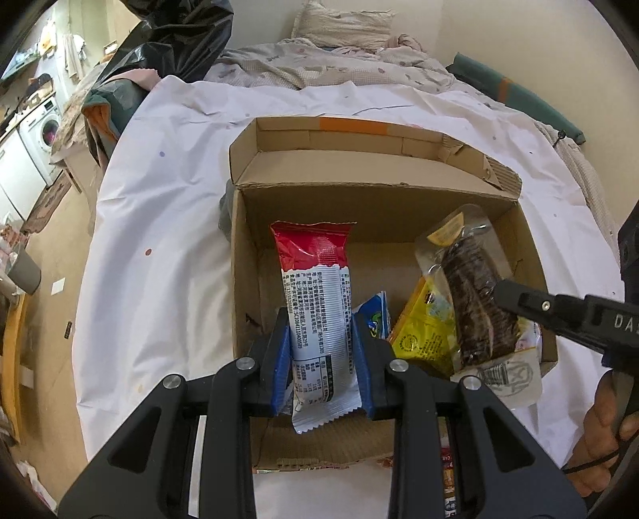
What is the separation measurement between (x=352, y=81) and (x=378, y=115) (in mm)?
241

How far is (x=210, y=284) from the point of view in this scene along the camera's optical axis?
10.11 inches

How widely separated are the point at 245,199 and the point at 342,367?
0.128 metres

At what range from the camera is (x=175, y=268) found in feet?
0.836

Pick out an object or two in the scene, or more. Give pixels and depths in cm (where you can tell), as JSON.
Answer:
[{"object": "white sheet", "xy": [160, 224], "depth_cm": 28.5}, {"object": "open cardboard box", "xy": [244, 248]}, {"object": "blue packet", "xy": [378, 319], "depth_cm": 20.1}, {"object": "yellow packet", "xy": [423, 327], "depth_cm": 20.0}, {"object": "black bag", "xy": [180, 44]}]

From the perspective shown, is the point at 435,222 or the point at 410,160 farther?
the point at 410,160

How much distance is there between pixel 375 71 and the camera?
0.631 meters

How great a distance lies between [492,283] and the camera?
0.142 metres

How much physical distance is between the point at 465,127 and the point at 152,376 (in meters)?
0.798

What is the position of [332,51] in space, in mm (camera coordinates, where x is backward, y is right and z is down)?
(-982, 61, -1094)

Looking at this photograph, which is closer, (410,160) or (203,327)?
(203,327)

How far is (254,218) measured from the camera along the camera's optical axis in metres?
0.191

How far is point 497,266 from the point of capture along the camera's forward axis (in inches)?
5.69

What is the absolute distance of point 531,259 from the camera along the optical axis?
7.36 inches

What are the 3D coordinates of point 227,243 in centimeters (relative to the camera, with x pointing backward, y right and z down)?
(-28.7, -11.4, -1.6)

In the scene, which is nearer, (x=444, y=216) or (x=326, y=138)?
(x=444, y=216)

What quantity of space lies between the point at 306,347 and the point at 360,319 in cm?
2.8

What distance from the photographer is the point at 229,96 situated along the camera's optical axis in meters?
0.476
